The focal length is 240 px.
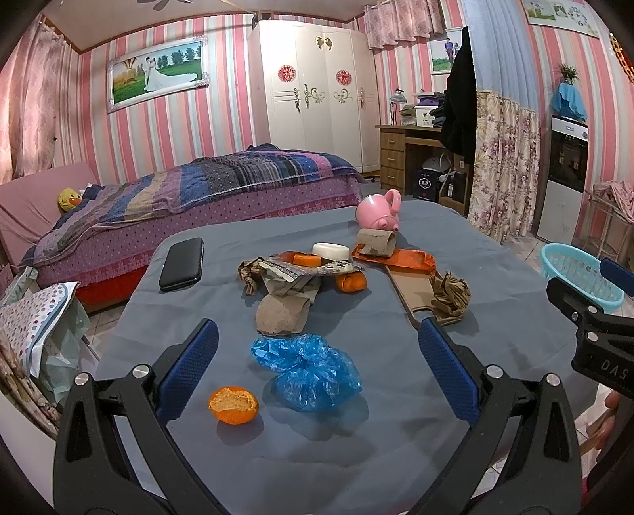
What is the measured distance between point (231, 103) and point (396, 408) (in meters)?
3.292

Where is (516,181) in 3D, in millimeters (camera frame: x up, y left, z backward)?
(435, -1225, -1085)

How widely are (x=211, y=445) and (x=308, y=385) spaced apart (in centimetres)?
11.0

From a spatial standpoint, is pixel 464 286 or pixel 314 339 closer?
pixel 314 339

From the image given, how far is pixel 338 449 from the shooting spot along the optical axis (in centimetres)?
15.0

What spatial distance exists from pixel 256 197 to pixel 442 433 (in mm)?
1209

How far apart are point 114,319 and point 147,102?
256.3cm

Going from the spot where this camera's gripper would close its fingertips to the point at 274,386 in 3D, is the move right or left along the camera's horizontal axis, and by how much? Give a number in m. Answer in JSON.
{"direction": "left", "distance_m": 0.040}

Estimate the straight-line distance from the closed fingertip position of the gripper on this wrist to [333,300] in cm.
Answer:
18.9

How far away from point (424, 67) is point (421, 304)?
2.992 m

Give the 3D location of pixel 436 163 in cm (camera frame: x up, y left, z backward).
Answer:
(88.1, -118.6, -211.8)

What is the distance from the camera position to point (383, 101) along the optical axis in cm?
276.6

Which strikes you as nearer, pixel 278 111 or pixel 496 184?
pixel 496 184

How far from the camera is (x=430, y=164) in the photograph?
2181mm

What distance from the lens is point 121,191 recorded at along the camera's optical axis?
5.350 ft

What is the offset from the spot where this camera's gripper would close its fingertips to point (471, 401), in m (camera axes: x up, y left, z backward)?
(-0.014, -0.050, 0.074)

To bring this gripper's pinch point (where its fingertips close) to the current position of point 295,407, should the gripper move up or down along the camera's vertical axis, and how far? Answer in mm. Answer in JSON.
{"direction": "down", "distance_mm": 96}

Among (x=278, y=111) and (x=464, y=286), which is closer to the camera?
(x=464, y=286)

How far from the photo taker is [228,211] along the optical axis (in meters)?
1.153

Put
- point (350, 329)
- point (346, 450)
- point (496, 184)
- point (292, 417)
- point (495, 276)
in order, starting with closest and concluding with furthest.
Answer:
point (346, 450) → point (292, 417) → point (350, 329) → point (495, 276) → point (496, 184)

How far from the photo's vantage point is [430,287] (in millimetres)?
316

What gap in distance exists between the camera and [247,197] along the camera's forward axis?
1.174 metres

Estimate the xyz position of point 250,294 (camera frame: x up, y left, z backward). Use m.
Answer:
(-0.061, 0.095, -0.339)

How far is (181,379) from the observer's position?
0.071 metres

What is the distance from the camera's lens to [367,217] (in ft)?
1.420

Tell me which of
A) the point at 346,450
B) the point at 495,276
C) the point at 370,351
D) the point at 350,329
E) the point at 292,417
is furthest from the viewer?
the point at 495,276

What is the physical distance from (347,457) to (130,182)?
315.8cm
